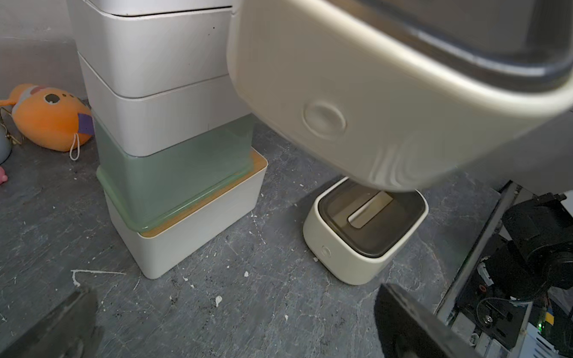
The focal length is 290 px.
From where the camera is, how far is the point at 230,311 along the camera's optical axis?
0.38m

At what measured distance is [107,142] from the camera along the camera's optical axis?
0.27 m

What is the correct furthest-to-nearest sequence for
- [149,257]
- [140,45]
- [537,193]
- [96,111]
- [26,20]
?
[537,193], [26,20], [149,257], [96,111], [140,45]

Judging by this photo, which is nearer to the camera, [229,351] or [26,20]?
[229,351]

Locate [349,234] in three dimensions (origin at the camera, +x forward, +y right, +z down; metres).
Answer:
(0.427, 0.081, 0.069)

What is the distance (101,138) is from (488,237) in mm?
654

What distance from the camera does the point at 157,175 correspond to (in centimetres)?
28.2

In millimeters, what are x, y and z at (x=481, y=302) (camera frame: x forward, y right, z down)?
(488, 269, 161)

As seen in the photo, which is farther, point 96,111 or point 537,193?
point 537,193

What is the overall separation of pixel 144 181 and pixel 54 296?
200 millimetres

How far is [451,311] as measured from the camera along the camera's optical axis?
1.586ft

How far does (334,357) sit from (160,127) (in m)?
0.33

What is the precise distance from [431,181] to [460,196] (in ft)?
2.06

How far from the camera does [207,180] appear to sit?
357 millimetres

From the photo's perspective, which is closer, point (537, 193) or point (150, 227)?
point (150, 227)

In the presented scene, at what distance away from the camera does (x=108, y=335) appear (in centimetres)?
32.0

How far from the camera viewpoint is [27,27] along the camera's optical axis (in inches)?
17.53

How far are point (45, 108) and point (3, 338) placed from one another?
0.30m

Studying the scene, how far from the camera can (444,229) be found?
59.0cm

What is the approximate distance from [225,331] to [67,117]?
388 millimetres

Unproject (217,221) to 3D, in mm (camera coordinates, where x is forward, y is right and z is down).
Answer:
(416, -103, 56)

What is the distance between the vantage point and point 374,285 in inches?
18.44

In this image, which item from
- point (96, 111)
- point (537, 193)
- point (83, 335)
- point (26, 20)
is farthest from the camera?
point (537, 193)
